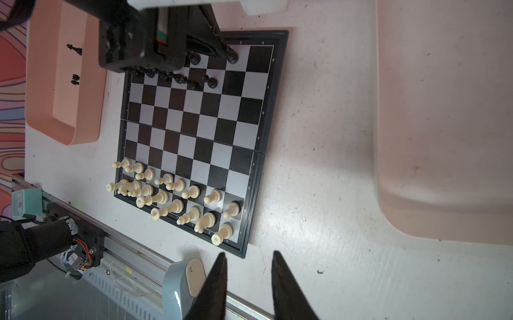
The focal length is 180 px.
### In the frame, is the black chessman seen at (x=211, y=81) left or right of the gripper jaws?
left

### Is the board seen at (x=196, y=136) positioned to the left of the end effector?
yes

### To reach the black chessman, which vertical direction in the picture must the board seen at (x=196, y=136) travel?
up

